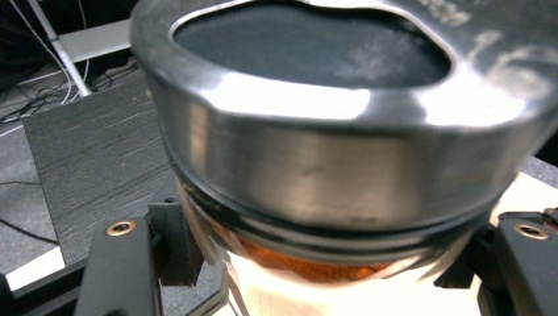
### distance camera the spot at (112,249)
Around 0.064 m.

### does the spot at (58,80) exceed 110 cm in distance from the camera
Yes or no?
Yes.

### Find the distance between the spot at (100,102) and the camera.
Around 0.236 m.

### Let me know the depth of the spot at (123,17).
Around 1.755 m.

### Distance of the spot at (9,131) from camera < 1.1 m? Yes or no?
No.

